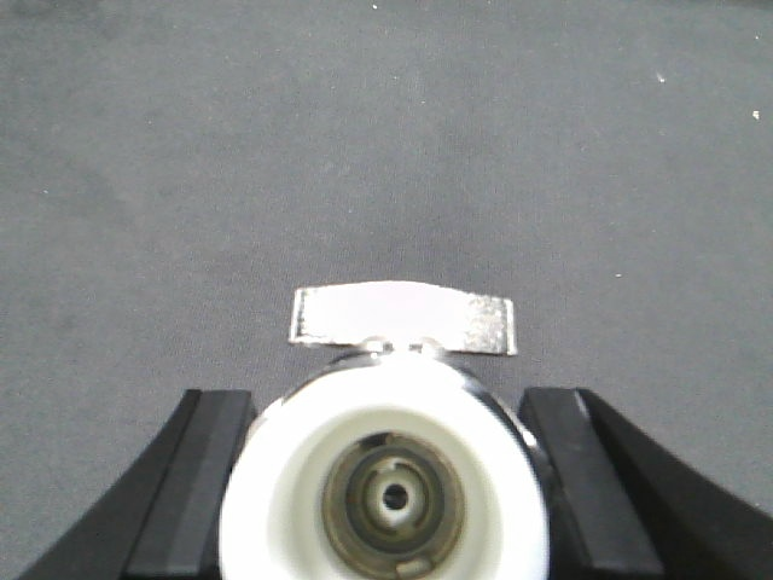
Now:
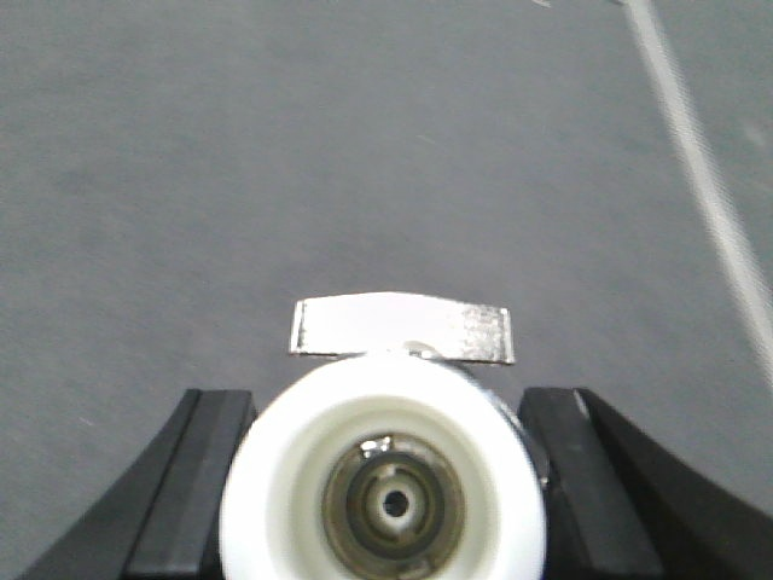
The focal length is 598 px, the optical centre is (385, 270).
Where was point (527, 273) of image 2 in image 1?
[727, 474]
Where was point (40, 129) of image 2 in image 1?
[195, 197]
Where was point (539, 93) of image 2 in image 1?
[750, 230]
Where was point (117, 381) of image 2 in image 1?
hidden
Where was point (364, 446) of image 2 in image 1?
moved
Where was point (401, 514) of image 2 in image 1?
moved
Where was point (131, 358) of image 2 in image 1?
hidden
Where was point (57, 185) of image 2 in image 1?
[206, 268]
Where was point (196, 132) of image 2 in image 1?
[356, 224]
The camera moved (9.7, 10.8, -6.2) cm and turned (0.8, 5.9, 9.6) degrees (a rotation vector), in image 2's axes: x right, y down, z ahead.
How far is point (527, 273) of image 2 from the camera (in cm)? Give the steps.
In image 1: (727, 474)
Lens distortion: small
Without the rotation = (727, 474) rotated by (-0.8, -5.9, -9.6) degrees = (679, 420)
Parallax in x = 679 − 527 = 152 px
Pixels from centre = 679 − 385 = 294 px
Depth = (focal length × move right − pixels from centre × move ahead) ÷ parallax = (598 × 9.7 − 294 × (-6.2)) ÷ 152 = (5800.6 − (-1822.8)) ÷ 152 = 7623.4 ÷ 152 = 50.2 cm
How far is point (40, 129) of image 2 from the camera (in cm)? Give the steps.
In image 1: (195, 197)
Lens distortion: small
Without the rotation = (195, 197) rotated by (-0.8, -5.9, -9.6) degrees = (116, 242)
Parallax in y = 242 − 129 = 113 px
Pixels from centre = 242 − 270 = -28 px
Depth = (focal length × move down − pixels from centre × move ahead) ÷ parallax = (598 × 10.8 − (-28) × (-6.2)) ÷ 113 = (6458.4 − 173.6) ÷ 113 = 6284.8 ÷ 113 = 55.6 cm
